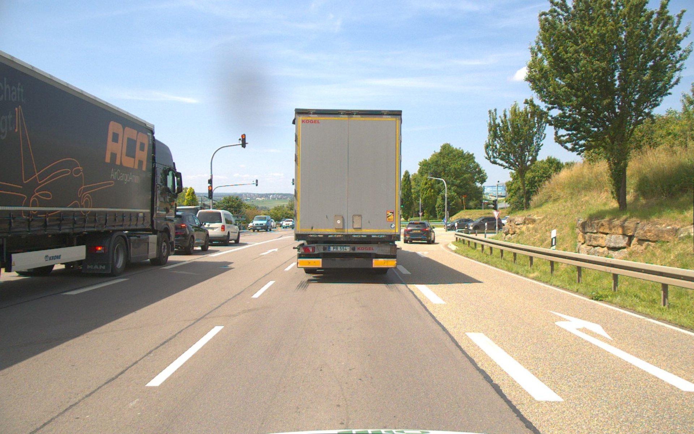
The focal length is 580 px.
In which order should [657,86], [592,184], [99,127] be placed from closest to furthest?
1. [99,127]
2. [657,86]
3. [592,184]

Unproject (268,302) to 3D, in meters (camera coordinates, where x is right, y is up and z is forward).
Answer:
(-1.51, -1.53, 10.50)

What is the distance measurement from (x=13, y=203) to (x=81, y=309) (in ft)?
6.72

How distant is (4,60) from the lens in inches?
372

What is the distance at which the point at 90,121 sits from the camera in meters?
12.5

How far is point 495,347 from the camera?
712cm

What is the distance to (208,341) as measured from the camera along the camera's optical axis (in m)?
7.25

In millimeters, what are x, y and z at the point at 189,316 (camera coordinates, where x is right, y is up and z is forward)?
(-2519, -1513, 9011)

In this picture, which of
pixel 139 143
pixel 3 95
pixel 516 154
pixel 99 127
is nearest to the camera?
pixel 3 95

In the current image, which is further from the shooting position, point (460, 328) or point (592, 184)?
point (592, 184)

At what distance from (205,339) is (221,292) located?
4530 mm

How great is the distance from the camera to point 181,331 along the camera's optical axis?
7.81 m

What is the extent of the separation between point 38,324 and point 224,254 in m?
16.2

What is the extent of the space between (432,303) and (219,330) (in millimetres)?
4342

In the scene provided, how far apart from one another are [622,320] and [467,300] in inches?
115

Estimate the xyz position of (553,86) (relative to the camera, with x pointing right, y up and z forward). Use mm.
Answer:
(5925, 3565, 17194)

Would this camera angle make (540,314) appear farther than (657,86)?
No

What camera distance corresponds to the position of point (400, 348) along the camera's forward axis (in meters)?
7.12

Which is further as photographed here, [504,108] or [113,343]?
[504,108]

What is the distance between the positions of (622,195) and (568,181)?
34.8 feet

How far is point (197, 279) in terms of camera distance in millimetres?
14376

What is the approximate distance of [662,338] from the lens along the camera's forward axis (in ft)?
25.7

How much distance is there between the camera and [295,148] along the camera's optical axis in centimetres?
1367
